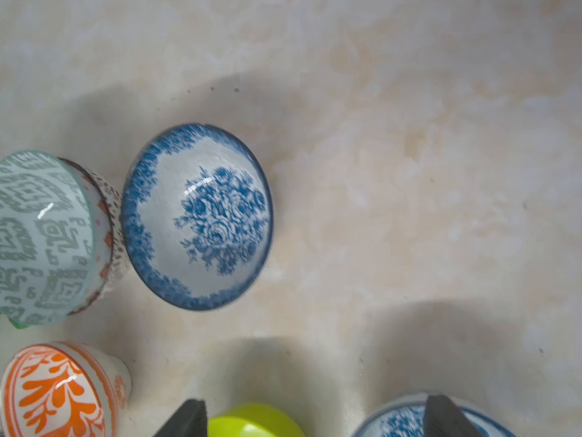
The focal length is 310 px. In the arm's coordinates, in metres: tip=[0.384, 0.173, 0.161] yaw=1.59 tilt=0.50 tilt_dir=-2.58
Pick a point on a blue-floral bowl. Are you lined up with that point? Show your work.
Blue-floral bowl: at (197, 217)
Spot straight below the gripper: (365, 281)
Error right in the picture ≈ -0.135 m
Error up in the picture ≈ 0.045 m
Picture right, in the arm's axes = (cos(yaw), sin(yaw)) = (cos(1.59), sin(1.59)) = (-0.019, 1.000)
Picture up, in the arm's axes = (-sin(yaw), cos(yaw)) = (-1.000, -0.019)
Move = error right · picture right + error up · picture up = -0.135 · (-0.019, 1.000) + 0.045 · (-1.000, -0.019) = (-0.042, -0.136) m
Target = tip + move = (0.384, 0.173) + (-0.042, -0.136) = (0.342, 0.037) m
Length of the move = √((-0.042)² + (-0.136)²) = 0.142 m
Lined up (within 0.02 m)? 0.142 ≥ 0.02, so no
